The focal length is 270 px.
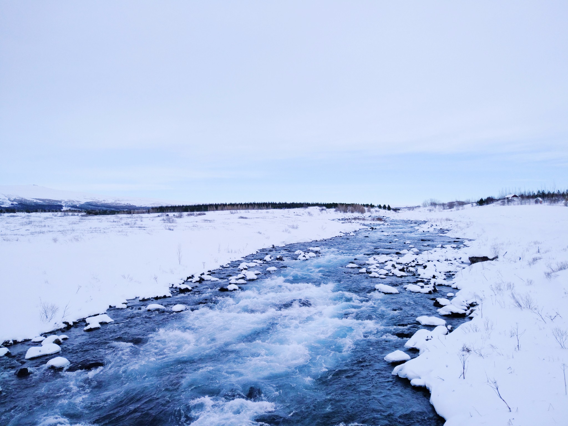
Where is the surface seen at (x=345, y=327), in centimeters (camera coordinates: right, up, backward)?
(186, -344, -808)

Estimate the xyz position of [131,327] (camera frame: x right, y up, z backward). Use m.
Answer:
(-4.72, -3.55, -8.30)

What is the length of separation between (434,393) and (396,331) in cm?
281

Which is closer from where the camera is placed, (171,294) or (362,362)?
(362,362)

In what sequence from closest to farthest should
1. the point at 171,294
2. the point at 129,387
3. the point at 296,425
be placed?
the point at 296,425, the point at 129,387, the point at 171,294

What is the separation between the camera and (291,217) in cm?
4791

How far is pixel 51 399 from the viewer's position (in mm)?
5230

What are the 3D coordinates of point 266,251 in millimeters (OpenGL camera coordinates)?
(-1304, -2937, -20531)

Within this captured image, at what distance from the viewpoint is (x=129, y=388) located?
221 inches

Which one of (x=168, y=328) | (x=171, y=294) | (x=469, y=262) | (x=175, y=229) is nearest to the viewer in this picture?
(x=168, y=328)

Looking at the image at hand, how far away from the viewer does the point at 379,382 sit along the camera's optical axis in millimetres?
5582

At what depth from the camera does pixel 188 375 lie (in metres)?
5.99

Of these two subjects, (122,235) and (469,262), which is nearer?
(469,262)

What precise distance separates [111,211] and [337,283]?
250 ft

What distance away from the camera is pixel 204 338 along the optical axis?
7.65m

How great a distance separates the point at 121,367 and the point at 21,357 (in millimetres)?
2683

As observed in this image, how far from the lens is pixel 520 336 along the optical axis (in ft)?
17.7

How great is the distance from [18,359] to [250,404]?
5.97 metres

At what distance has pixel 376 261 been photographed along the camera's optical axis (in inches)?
638

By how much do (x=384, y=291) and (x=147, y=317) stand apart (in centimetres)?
882

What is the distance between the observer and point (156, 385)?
5.66 m

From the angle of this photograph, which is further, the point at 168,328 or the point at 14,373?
the point at 168,328

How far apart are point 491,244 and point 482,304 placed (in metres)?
9.71
